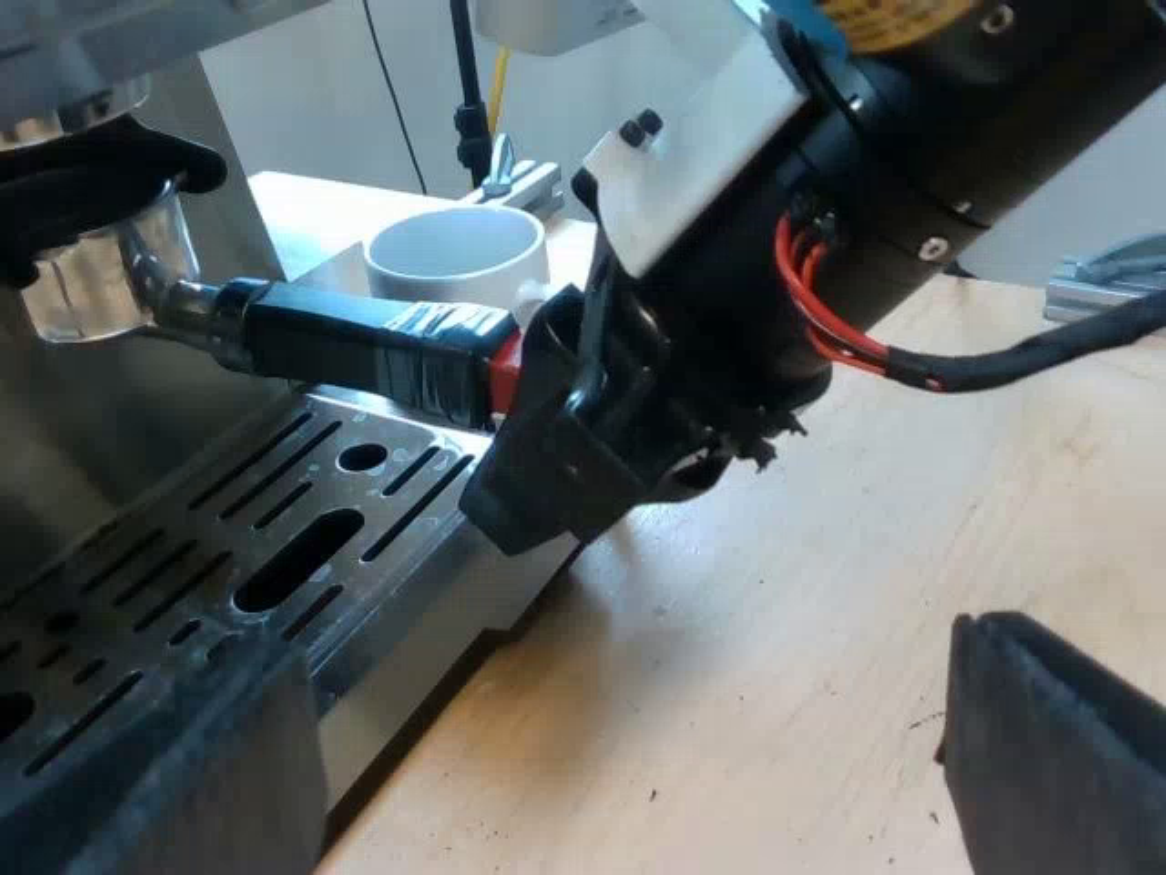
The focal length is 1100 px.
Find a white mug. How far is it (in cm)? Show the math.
Pixel: (456, 256)
Endpoints: (365, 245), (546, 262)
Size in the image = √((546 − 365)² + (262 − 245)²) = 182 px
True size ≈ 8.2 cm
Distance = focal length × true size / size in the image = 1100 × 8.2 / 182 = 49.6 cm
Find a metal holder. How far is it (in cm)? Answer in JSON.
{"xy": [101, 274], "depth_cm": 29.1}
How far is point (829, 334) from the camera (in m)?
0.219
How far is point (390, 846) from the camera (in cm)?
34.1
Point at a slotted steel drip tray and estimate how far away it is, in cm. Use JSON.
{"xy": [219, 547], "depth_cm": 38.2}
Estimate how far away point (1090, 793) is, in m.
0.089
